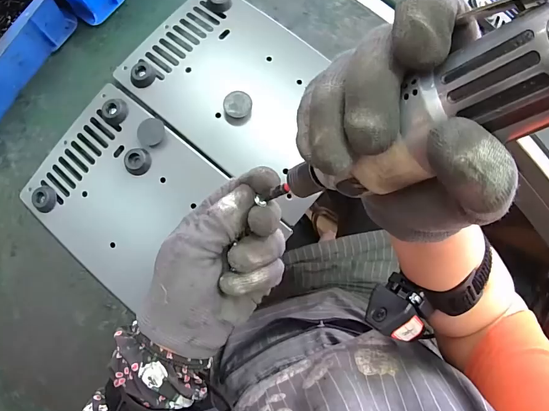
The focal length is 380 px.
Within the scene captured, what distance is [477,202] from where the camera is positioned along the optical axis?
11.3cm

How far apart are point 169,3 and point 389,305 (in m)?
0.370

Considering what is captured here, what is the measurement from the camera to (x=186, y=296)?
0.729 ft

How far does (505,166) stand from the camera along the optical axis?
106 mm

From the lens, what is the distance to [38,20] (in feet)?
0.951

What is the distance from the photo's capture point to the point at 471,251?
0.239 meters

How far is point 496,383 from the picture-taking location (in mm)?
227

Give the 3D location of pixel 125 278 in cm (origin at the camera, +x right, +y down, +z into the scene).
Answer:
(-13.5, 6.6, 32.1)

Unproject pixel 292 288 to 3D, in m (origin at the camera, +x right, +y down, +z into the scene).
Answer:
(0.027, 0.119, 0.535)

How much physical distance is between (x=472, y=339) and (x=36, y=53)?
506mm

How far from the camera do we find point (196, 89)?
33.9cm

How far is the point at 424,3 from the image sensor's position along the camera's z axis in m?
0.109

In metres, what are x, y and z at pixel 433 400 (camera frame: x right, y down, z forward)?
(0.118, 0.138, 0.228)

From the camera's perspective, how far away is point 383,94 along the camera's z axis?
122mm
